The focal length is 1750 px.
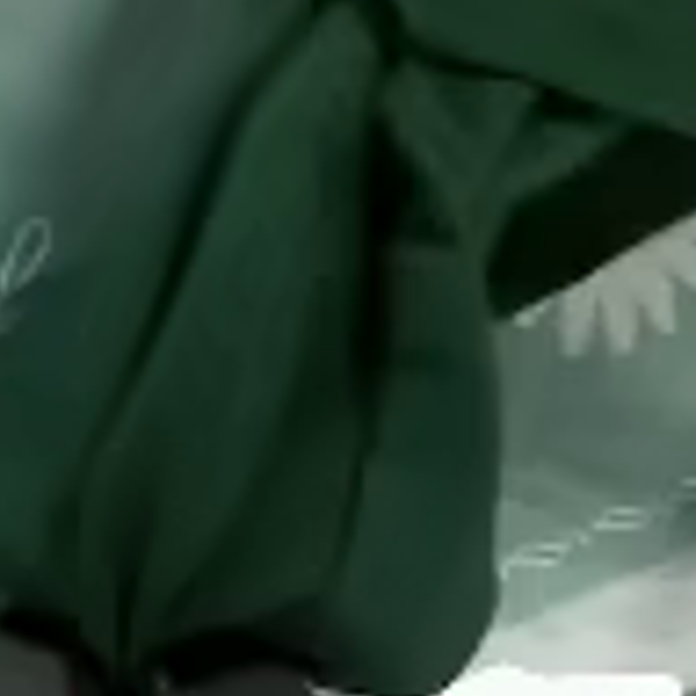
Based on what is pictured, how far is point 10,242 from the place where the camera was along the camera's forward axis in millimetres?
436

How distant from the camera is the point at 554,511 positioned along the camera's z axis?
54.8 cm

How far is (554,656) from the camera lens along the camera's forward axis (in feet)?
1.806

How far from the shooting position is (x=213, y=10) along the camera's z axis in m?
0.471

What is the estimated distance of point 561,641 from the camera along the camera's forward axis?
552mm

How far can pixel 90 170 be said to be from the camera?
0.449 m

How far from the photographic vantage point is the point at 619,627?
22.29 inches

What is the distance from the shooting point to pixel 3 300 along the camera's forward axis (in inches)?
17.13

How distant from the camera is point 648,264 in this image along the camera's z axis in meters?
0.566
